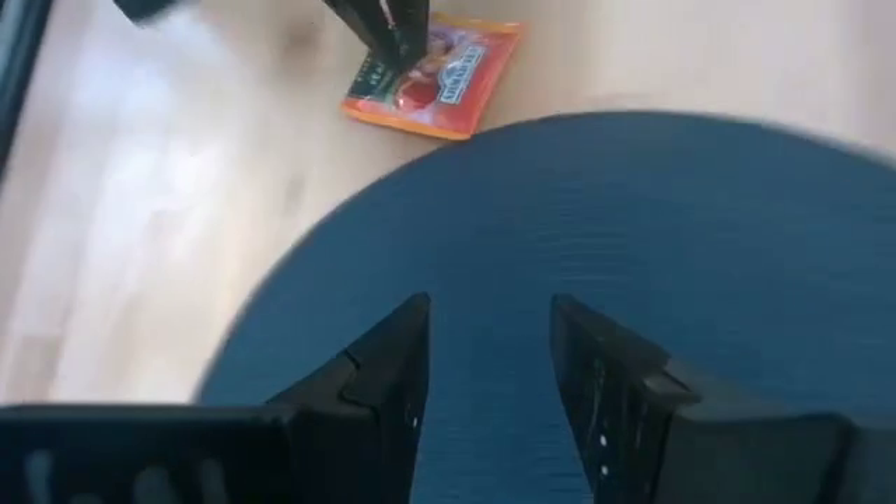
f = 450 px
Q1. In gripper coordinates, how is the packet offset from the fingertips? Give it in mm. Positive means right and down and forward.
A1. -21, -48, 130

